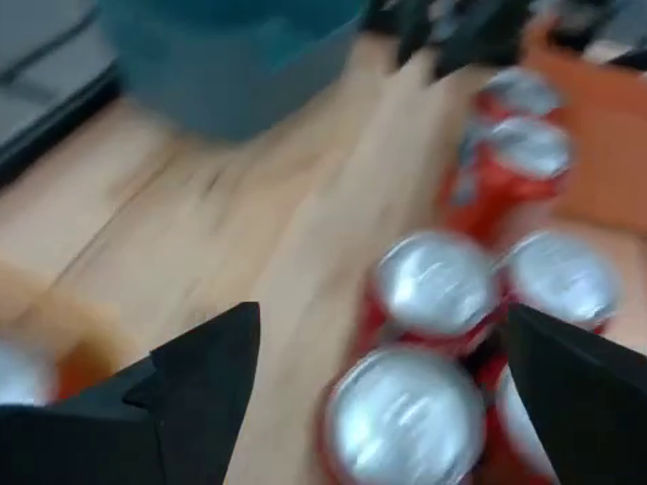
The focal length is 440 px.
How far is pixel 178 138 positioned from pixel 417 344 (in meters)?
0.339

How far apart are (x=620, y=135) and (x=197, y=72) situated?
344mm

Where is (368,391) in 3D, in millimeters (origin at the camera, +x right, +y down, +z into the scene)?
(18, 59, 172)

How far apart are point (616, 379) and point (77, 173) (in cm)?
43.0

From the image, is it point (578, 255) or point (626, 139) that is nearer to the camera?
point (578, 255)

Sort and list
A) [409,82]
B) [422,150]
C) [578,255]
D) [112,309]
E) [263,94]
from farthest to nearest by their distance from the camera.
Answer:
[409,82] > [422,150] > [263,94] > [112,309] > [578,255]

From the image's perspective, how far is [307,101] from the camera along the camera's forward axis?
492 mm

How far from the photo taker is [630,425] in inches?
2.43

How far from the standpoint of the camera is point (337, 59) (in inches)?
19.42

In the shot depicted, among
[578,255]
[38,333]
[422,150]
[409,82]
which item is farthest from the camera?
[409,82]

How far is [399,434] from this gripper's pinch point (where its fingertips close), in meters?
0.075

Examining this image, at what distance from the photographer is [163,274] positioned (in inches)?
13.34

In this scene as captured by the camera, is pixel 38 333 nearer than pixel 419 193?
Yes

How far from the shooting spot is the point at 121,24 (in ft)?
1.187

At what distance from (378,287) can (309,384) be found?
0.405 ft

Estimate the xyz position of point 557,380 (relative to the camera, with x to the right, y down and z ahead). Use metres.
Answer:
(0.044, 0.026, 0.079)

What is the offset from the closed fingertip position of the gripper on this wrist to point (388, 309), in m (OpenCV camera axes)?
(0.015, 0.010, 0.086)

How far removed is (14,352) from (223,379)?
129mm

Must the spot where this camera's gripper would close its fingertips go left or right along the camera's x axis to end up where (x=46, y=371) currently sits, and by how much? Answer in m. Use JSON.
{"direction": "left", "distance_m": 0.118}

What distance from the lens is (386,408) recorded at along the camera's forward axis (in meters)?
0.167

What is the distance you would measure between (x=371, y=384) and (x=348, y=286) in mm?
176

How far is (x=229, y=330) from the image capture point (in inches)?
3.39

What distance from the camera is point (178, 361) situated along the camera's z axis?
0.238 feet

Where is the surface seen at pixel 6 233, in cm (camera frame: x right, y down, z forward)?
(-24.8, -0.7, 34.7)

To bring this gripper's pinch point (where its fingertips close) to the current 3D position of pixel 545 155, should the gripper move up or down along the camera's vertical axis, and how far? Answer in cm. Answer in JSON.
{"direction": "up", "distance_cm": 7.6}

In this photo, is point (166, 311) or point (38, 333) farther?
point (166, 311)

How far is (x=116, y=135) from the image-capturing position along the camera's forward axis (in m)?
0.430
